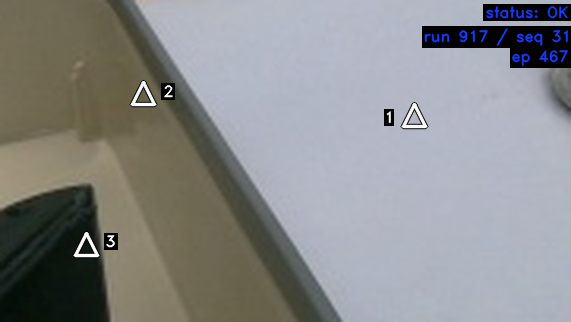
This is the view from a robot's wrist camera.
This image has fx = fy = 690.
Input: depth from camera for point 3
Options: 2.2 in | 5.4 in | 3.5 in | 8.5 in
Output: 3.5 in
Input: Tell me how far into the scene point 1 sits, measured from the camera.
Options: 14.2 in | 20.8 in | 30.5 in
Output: 14.2 in
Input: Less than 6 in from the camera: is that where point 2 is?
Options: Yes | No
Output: No
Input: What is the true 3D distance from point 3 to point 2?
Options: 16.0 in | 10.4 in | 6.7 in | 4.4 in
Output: 6.7 in
